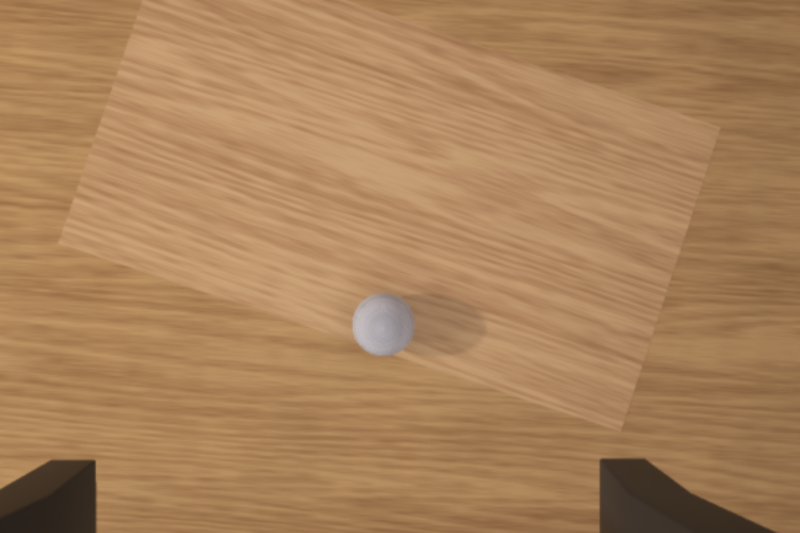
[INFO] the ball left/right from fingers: right 0.1 cm
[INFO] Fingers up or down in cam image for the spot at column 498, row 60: up
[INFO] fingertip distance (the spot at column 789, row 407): 43.3 cm
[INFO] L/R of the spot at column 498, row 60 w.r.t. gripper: right
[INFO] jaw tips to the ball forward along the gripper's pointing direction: 28.9 cm
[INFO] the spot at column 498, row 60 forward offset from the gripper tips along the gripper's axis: 33.3 cm
